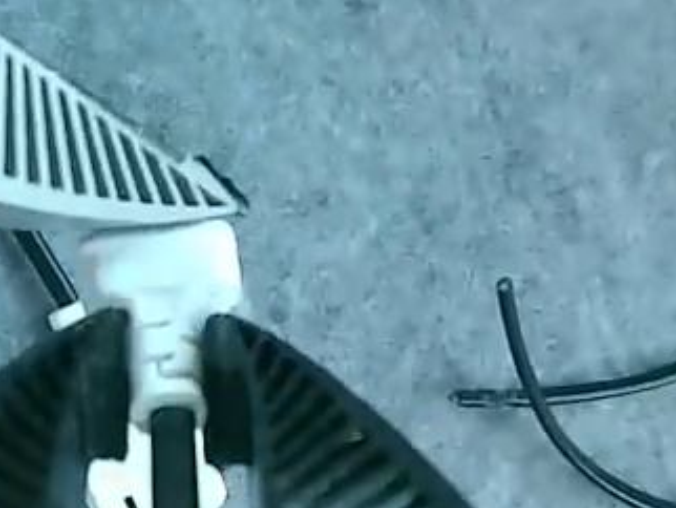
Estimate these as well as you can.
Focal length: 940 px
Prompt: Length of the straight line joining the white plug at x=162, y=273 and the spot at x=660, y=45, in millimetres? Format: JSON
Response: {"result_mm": 176}

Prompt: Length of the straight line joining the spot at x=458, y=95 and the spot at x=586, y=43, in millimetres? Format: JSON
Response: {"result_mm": 38}

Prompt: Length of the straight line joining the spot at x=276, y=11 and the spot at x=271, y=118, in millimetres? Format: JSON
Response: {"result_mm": 27}

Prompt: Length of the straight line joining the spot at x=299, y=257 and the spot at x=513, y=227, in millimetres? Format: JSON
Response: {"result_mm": 57}

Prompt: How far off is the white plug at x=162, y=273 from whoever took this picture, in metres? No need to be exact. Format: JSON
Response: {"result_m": 0.14}

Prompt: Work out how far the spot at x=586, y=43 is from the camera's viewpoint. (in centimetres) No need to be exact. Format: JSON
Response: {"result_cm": 26}

